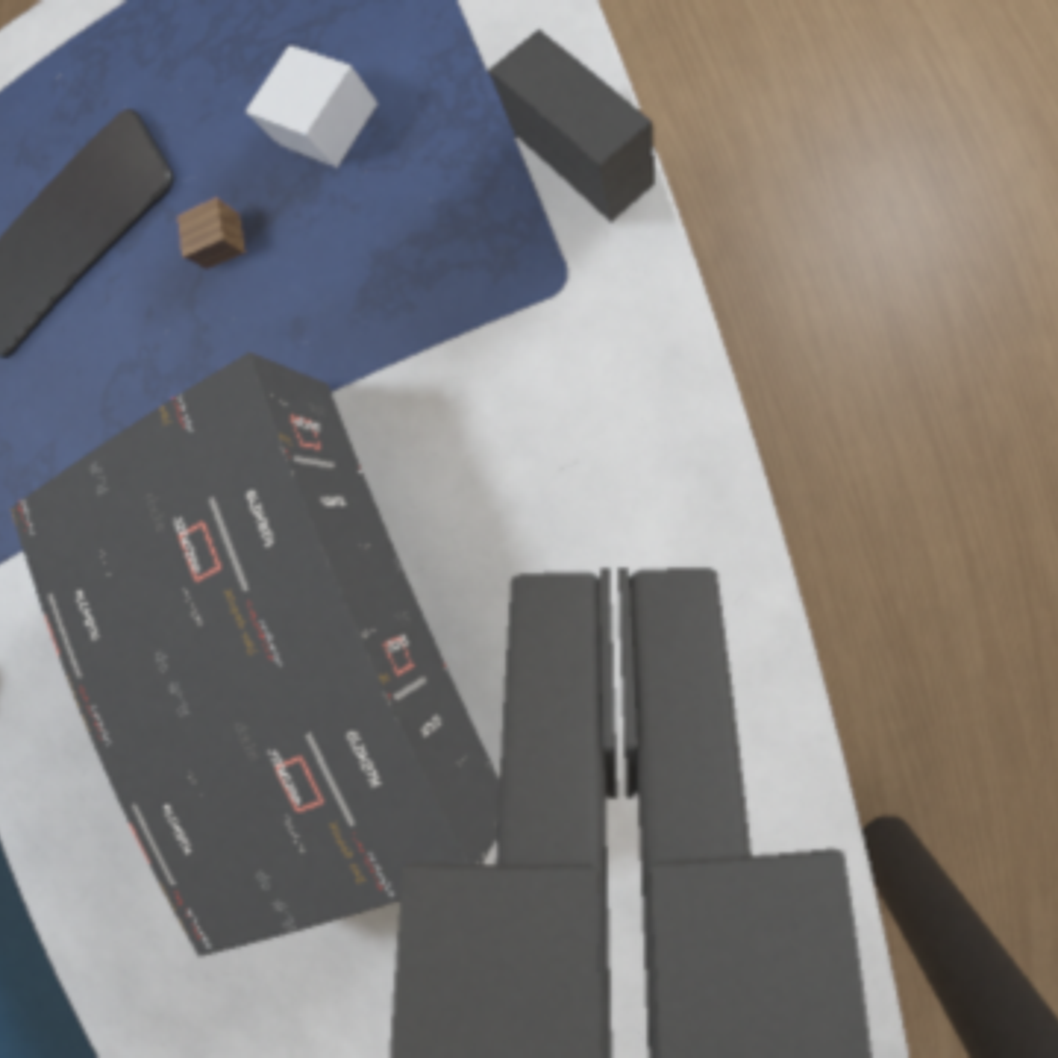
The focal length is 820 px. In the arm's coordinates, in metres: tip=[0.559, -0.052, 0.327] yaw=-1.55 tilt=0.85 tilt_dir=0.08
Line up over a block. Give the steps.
Block: at (312, 104)
Spot straight below the gripper: (648, 550)
Gap right in the image ≈ -0.151 m
Gap up in the image ≈ 0.220 m
Image right, in the arm's axes = (cos(yaw), sin(yaw)) = (cos(-1.55), sin(-1.55)) = (0.021, -1.000)
Image up, in the arm's axes = (-sin(yaw), cos(yaw)) = (1.000, 0.021)
Move = gap right × image right + gap up × image up = -0.151 × (0.021, -1.000) + 0.220 × (1.000, 0.021) = (0.217, 0.156) m
Target = tip + move = (0.559, -0.052) + (0.217, 0.156) = (0.776, 0.104) m
Length of the move = √(0.217² + 0.156²) = 0.267 m
Lined up already (within 0.02 m)? 0.267 ≥ 0.02, so no
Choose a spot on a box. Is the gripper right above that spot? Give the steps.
Box: at (254, 659)
Spot straight below the gripper: (648, 550)
Gap right in the image ≈ -0.155 m
Gap up in the image ≈ -0.037 m
Image right, in the arm's axes = (cos(yaw), sin(yaw)) = (cos(-1.55), sin(-1.55)) = (0.021, -1.000)
Image up, in the arm's axes = (-sin(yaw), cos(yaw)) = (1.000, 0.021)
Move = gap right × image right + gap up × image up = -0.155 × (0.021, -1.000) + (-0.037) × (1.000, 0.021) = (-0.040, 0.154) m
Target = tip + move = (0.559, -0.052) + (-0.040, 0.154) = (0.519, 0.102) m
Length of the move = √((-0.040)² + 0.154²) = 0.159 m
Lined up (within 0.02 m)? 0.159 ≥ 0.02, so no
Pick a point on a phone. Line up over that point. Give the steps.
Phone: at (69, 230)
Spot straight below the gripper: (648, 550)
Gap right in the image ≈ -0.331 m
Gap up in the image ≈ 0.197 m
Image right, in the arm's axes = (cos(yaw), sin(yaw)) = (cos(-1.55), sin(-1.55)) = (0.021, -1.000)
Image up, in the arm's axes = (-sin(yaw), cos(yaw)) = (1.000, 0.021)
Move = gap right × image right + gap up × image up = -0.331 × (0.021, -1.000) + 0.197 × (1.000, 0.021) = (0.190, 0.335) m
Target = tip + move = (0.559, -0.052) + (0.190, 0.335) = (0.749, 0.283) m
Length of the move = √(0.190² + 0.335²) = 0.385 m
Lined up already (within 0.02 m)? 0.385 ≥ 0.02, so no
